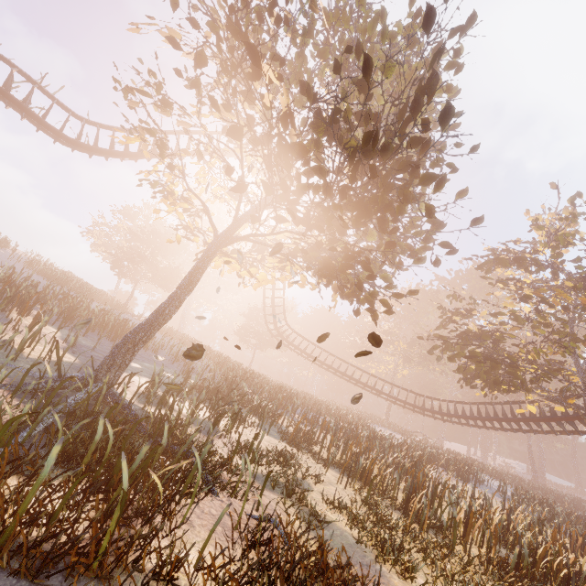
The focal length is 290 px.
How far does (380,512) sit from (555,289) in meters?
14.4

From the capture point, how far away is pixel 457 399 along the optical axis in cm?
7688

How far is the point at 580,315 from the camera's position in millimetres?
17156

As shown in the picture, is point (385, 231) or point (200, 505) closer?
point (200, 505)

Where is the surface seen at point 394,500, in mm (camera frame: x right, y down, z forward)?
(3378, 6923, 9781)

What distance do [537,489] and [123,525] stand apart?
55.1 m

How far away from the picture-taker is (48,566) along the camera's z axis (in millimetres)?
2861

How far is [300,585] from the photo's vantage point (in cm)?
389

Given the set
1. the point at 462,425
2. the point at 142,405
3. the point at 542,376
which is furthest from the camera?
the point at 462,425

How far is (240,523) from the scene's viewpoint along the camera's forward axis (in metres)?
4.75

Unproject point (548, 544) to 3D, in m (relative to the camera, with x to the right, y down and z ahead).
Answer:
(8.12, 7.97, 9.30)

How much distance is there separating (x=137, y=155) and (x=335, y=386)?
228ft

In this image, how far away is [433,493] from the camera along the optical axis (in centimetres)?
1194

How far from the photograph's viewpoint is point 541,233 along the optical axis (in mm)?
22391

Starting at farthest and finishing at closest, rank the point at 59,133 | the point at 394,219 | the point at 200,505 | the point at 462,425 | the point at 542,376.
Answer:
the point at 462,425, the point at 59,133, the point at 542,376, the point at 394,219, the point at 200,505

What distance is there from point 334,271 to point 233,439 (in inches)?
260

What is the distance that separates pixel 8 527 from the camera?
2859mm

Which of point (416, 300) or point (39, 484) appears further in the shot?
point (416, 300)

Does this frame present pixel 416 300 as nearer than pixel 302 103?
No

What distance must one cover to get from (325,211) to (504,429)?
2693 centimetres

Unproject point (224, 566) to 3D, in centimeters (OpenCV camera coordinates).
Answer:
(-82, 328, 351)

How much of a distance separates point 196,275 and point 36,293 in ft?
29.0

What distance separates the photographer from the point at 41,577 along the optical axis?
2762mm
